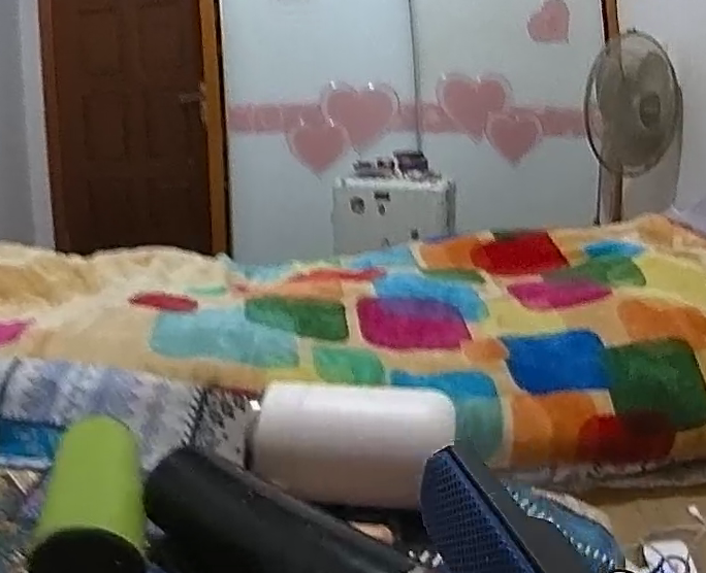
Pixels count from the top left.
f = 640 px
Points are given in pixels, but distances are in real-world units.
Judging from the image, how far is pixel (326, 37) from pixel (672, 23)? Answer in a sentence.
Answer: distance from pixel (326, 37) to pixel (672, 23) is roughly 122 cm
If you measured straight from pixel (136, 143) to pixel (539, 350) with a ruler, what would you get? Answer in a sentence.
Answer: The distance of pixel (136, 143) from pixel (539, 350) is about 237 cm.
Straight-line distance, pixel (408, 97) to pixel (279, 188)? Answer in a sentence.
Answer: Measured point to point, pixel (408, 97) and pixel (279, 188) are 57 cm apart.
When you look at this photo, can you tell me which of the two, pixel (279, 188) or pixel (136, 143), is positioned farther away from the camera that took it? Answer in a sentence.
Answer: Of pixel (279, 188) and pixel (136, 143), the camera is farther from pixel (136, 143).
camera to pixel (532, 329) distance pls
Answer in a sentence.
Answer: The scene depth at pixel (532, 329) is 91 cm.
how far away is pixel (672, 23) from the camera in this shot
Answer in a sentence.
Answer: Judging by eye, pixel (672, 23) is 176 cm from the camera.
